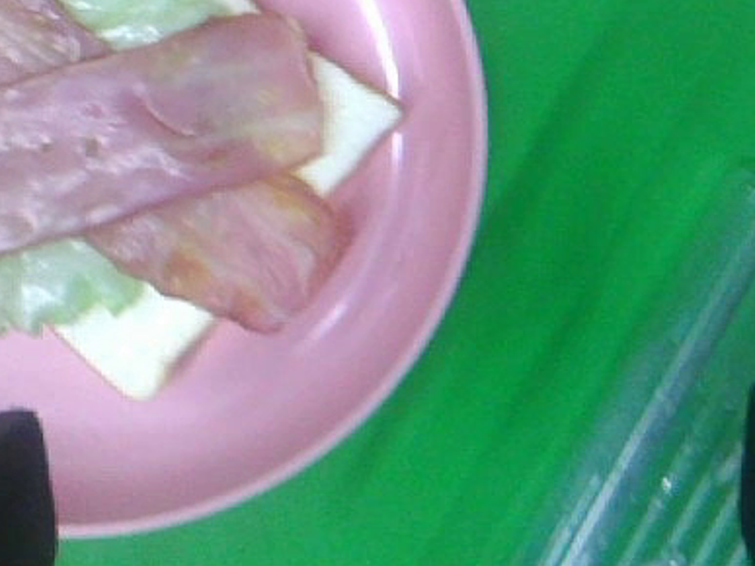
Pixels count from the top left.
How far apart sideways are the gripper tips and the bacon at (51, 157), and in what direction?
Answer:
3.3 inches to the left
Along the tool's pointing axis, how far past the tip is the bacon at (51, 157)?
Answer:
5.6 inches
